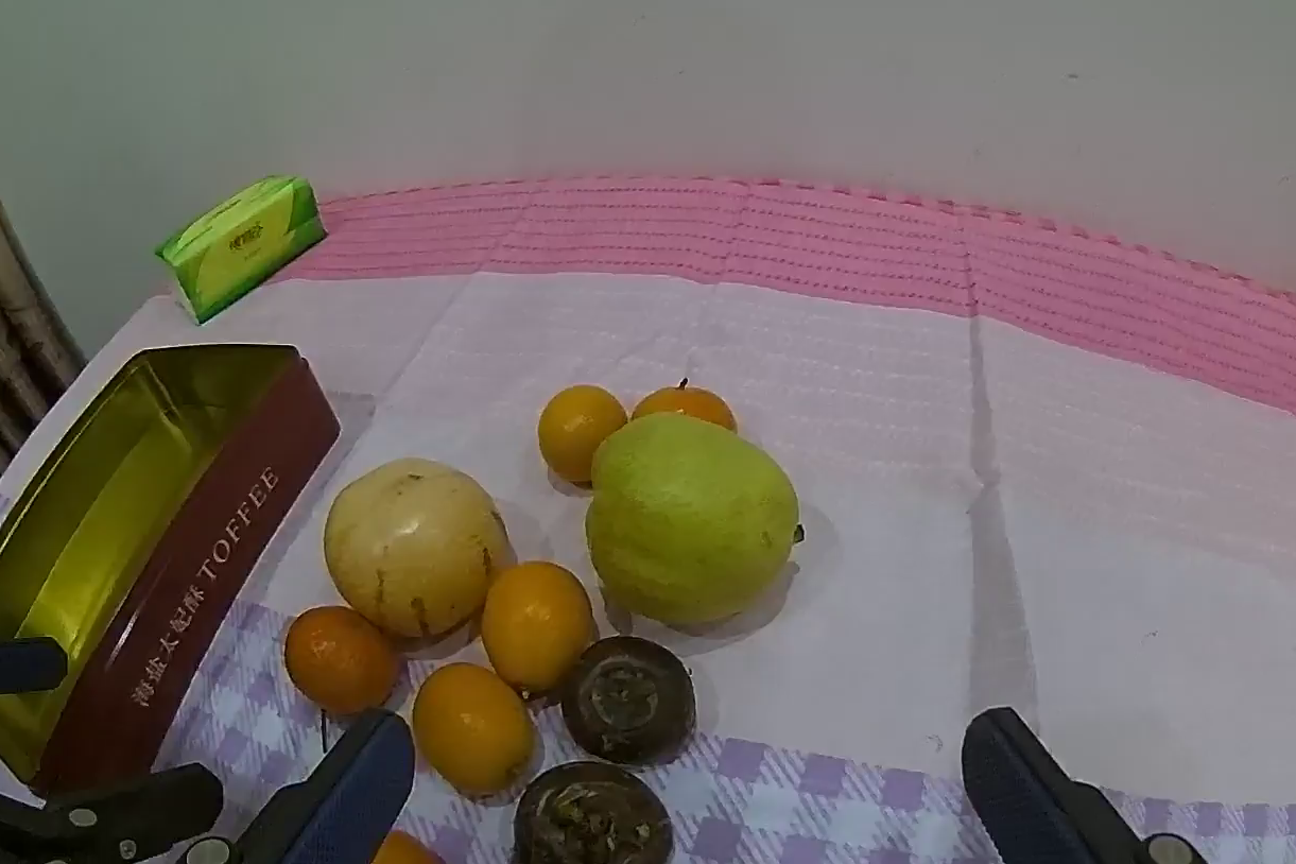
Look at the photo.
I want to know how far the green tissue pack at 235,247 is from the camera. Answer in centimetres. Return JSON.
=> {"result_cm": 37.6}
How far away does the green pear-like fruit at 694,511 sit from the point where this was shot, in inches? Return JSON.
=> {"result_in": 6.9}
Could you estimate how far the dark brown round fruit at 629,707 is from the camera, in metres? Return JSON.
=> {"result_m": 0.177}
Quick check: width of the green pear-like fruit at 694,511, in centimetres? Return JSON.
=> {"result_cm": 6.0}
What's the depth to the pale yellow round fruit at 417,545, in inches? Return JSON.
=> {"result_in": 7.4}
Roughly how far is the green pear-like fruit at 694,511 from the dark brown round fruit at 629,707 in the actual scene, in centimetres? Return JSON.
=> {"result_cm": 5.8}
